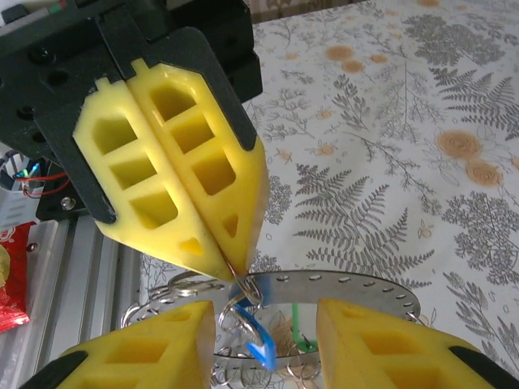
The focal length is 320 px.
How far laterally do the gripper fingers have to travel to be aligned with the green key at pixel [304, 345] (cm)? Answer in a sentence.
Measured sideways from the fingers, the position of the green key at pixel [304, 345] is 2.9 cm right.
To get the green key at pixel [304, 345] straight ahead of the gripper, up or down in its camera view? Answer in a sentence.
In the wrist camera image, pointing straight at the green key at pixel [304, 345] requires the gripper to move down.
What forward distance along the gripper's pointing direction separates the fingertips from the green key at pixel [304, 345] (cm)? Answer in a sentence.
The gripper's remaining advance to be level with the green key at pixel [304, 345] is 8.3 cm.
